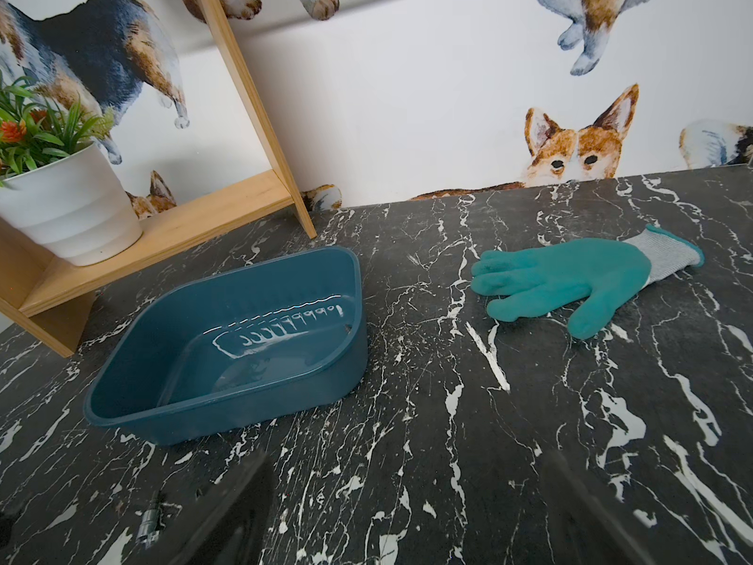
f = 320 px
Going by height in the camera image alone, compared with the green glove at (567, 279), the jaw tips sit lower.
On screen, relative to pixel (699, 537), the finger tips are higher.
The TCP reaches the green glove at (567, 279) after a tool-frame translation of 15.9cm to the right, 5.0cm down and 22.9cm forward.
